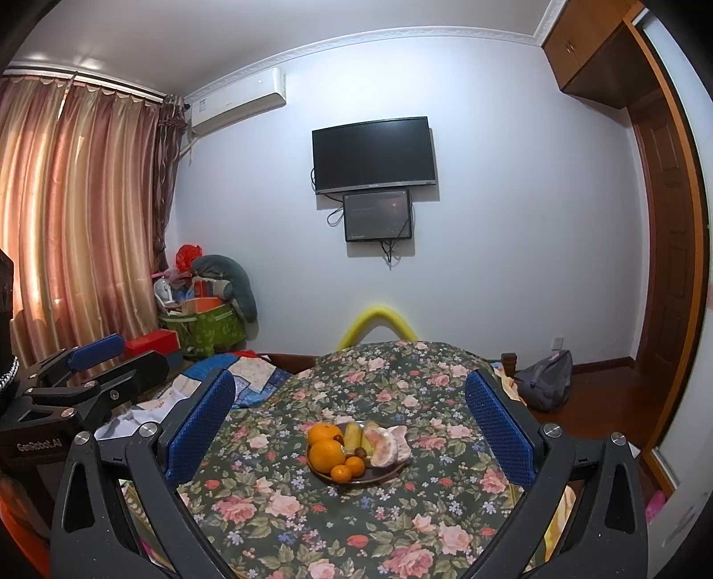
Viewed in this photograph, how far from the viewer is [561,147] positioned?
3.907 ft

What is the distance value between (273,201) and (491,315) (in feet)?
5.262

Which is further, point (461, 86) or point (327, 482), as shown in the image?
point (461, 86)

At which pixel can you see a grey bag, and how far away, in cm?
(546,379), 118.2 cm

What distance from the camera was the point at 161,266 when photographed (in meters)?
1.835

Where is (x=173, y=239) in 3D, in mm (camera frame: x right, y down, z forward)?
(-1502, -476, 1996)

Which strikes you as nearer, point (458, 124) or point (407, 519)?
point (407, 519)

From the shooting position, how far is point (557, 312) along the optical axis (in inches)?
56.22

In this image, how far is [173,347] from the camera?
1.116 meters

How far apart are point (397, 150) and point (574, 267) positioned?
136.2cm

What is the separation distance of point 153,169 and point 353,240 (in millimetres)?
1737

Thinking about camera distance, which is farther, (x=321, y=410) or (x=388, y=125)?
(x=388, y=125)

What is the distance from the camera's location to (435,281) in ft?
5.257

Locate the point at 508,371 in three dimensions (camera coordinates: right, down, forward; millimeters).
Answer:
(640, 306, 942)

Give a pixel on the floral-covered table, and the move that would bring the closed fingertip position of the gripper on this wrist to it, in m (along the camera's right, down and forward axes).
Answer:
[383,526], offset (0.049, 0.292, 0.158)

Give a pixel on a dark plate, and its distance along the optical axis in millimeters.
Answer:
(387, 475), 378 millimeters

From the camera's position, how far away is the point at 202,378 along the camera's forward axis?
1.025m

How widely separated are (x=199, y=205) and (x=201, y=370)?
145.7cm

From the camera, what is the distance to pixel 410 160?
143.0 centimetres

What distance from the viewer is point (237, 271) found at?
5.838 feet
